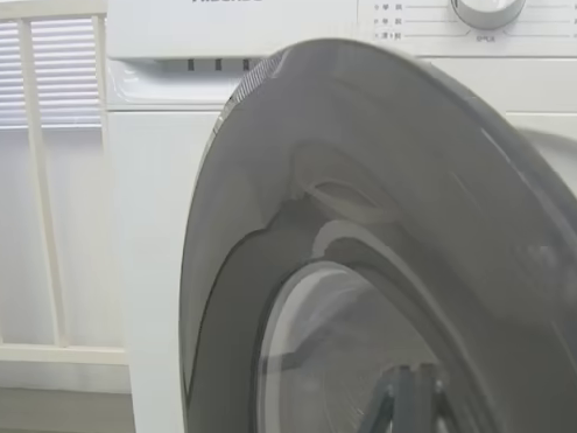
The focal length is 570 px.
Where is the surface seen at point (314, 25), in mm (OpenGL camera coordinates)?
(20, 139, -451)

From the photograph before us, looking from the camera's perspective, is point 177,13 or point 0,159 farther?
point 0,159

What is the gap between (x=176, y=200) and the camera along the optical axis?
48.5 centimetres

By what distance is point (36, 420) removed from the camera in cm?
146.2

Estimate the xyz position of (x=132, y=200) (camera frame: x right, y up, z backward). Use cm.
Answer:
(-11.8, 1.1, -49.8)

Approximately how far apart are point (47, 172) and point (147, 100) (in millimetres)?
988

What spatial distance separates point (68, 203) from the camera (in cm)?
139.6

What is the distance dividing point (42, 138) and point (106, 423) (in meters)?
0.64

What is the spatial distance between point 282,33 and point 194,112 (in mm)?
90

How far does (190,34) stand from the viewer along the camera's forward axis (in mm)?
477

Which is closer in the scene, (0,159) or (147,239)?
(147,239)

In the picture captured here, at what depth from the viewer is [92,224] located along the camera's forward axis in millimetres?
1386

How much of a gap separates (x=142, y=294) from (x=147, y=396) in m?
0.09

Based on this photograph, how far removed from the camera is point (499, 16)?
15.83 inches

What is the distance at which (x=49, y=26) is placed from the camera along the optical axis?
1.32 meters

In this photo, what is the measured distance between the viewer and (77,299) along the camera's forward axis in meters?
1.43
